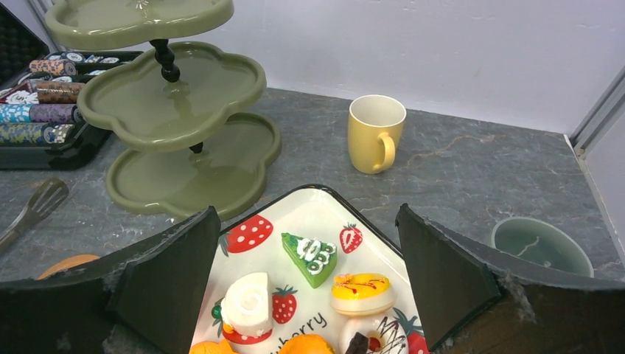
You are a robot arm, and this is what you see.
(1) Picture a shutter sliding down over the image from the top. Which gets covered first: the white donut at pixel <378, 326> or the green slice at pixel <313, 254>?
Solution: the green slice
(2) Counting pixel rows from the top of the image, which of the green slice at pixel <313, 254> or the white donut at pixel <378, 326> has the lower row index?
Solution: the green slice
